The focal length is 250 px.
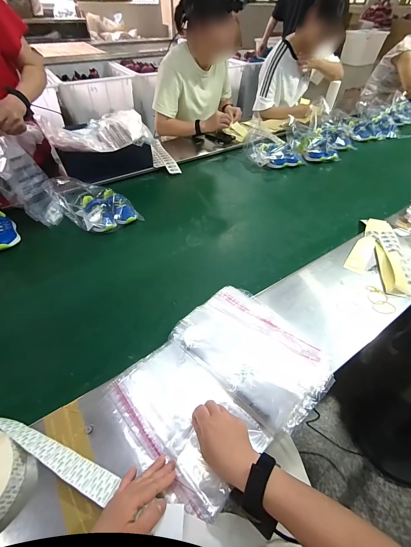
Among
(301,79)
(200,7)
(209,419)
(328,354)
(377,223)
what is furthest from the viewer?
(301,79)

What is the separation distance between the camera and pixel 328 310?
598mm

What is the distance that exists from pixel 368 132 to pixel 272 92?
0.602m

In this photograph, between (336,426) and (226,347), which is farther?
(336,426)

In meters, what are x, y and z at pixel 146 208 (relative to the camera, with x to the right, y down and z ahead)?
(-0.219, -0.244, 0.928)

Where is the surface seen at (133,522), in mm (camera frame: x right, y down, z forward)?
(-87, 298, 299)

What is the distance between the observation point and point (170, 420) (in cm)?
44.7

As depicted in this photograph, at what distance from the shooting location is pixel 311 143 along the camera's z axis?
4.007ft

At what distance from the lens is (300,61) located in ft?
4.621

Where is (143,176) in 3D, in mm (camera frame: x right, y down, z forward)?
(-278, -437, 1120)

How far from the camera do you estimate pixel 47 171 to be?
1.047 meters

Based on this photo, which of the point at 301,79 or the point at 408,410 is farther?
the point at 301,79

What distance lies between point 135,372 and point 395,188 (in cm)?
125.3

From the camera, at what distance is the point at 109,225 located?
800 mm

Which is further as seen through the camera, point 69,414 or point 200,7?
point 200,7

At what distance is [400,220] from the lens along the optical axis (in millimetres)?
871

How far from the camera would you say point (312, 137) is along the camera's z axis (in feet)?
4.077

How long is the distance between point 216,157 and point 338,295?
0.939 meters

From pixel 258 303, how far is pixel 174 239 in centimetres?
35.9

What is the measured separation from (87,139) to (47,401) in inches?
42.38

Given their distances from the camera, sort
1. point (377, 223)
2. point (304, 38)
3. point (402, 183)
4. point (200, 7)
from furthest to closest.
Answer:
point (304, 38) > point (402, 183) > point (200, 7) > point (377, 223)

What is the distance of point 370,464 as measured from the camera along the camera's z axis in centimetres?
101.2

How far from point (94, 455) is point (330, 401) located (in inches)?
43.07
